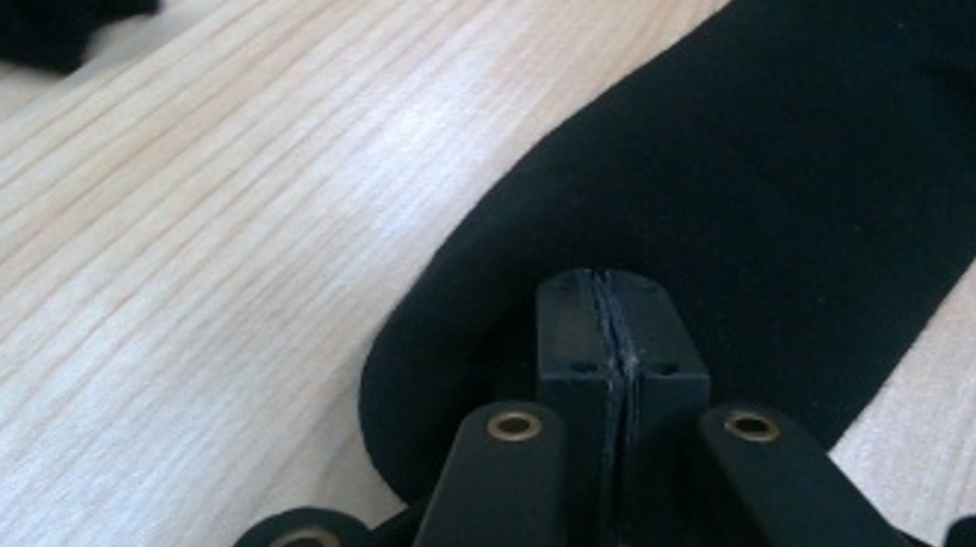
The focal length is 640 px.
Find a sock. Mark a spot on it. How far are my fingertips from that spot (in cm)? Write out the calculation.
Where the fingertips would meet: pixel (590, 347), depth ≈ 11.4 cm
Sock: pixel (800, 170), depth ≈ 13.5 cm
Forward = object depth − fingertip depth = 13.5 − 11.4 = 2.1 cm
Right of the fingertips ≈ 4.6 cm
Down from the fingertips ≈ -3.6 cm
Straight-line distance = √(forward² + right² + down²) = √(2.1² + 4.6² + (-3.6)²) = 6.2 cm
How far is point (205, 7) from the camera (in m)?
0.135
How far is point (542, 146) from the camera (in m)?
0.130
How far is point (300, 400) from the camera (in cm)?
10.4
